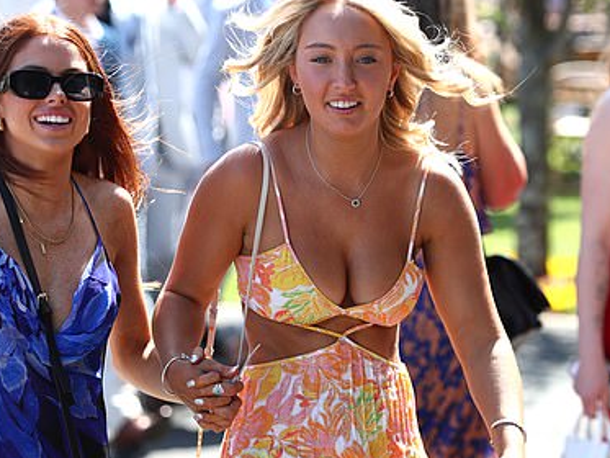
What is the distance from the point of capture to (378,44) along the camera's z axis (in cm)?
729

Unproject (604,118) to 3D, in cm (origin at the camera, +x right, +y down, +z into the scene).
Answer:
(93, -34, 1075)

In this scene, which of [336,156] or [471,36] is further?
[471,36]

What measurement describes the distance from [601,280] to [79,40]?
11.7ft

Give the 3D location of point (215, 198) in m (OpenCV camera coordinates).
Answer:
(-0.19, -0.06, 7.30)

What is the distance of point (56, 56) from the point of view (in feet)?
24.4

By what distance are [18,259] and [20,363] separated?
26 cm

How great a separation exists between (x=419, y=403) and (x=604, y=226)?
1.28 meters

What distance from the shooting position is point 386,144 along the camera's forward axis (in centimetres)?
764

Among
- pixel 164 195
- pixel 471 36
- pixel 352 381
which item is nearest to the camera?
pixel 352 381

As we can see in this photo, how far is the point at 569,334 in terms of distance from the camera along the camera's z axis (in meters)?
20.3

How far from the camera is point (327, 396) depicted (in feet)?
23.4

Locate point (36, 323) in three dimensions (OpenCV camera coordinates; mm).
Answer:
(-540, 189, 6991)

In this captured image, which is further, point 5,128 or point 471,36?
point 471,36

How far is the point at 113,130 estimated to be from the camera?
7.89 metres

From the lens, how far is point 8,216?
7.19 metres

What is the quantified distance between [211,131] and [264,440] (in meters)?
10.5

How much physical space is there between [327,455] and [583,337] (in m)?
3.83

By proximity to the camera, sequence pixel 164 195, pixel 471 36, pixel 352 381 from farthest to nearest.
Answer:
pixel 164 195, pixel 471 36, pixel 352 381

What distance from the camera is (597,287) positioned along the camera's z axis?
10780mm

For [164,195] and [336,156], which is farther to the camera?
[164,195]

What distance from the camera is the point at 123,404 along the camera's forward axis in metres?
15.2

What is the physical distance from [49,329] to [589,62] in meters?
37.6
